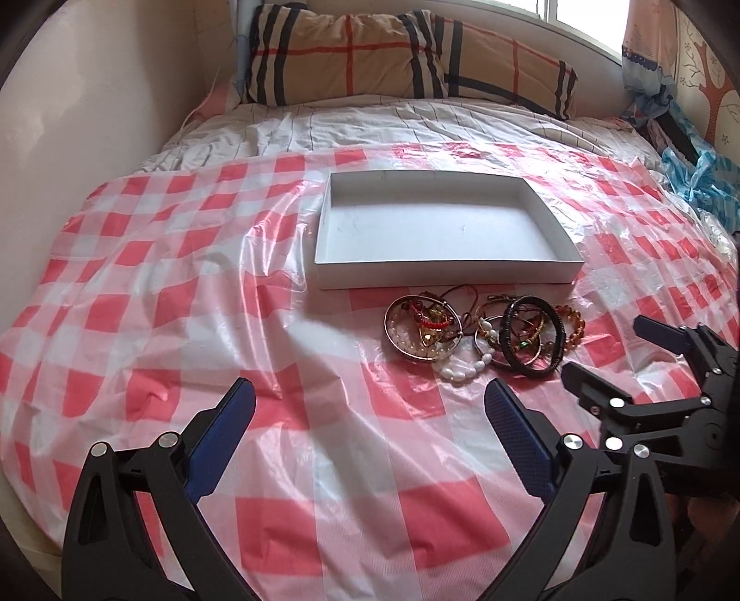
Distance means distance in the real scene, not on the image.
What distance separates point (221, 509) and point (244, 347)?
13.6cm

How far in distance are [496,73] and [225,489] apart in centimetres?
114.9

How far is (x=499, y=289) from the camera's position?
272 millimetres

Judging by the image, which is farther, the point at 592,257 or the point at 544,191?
the point at 544,191

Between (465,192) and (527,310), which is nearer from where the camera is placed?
(527,310)

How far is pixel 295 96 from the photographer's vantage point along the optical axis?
27.40 inches

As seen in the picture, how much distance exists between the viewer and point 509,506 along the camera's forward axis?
0.13 metres

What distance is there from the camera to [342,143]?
549mm

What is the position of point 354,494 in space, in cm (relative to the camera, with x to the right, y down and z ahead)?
(-0.9, 11.9, 14.7)

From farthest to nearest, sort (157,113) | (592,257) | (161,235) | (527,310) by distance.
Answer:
1. (157,113)
2. (161,235)
3. (592,257)
4. (527,310)

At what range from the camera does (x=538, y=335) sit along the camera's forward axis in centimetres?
23.0

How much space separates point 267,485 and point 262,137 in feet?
2.22

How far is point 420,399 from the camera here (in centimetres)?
20.0

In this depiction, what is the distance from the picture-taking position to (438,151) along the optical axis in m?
0.49

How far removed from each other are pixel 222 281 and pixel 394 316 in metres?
0.18

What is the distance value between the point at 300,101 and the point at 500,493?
0.99 m

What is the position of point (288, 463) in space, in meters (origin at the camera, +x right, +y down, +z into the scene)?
(-0.053, 0.108, 0.163)

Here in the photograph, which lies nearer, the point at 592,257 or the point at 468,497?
the point at 468,497

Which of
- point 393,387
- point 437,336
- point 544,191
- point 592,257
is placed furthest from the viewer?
point 544,191

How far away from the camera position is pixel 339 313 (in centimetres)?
25.8

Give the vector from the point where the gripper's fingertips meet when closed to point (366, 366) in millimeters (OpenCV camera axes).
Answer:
(-1, 16, 86)

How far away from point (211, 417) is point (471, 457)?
15.9cm

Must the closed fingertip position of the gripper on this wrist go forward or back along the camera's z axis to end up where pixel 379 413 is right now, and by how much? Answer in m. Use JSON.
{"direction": "forward", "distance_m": 0.049}

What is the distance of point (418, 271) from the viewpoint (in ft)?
0.84

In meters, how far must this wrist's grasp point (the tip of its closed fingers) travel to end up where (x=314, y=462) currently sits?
0.09

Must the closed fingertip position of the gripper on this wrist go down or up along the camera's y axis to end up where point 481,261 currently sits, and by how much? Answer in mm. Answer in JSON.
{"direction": "up", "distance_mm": 72}

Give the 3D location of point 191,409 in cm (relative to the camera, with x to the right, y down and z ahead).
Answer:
(-13.9, 8.5, 18.3)
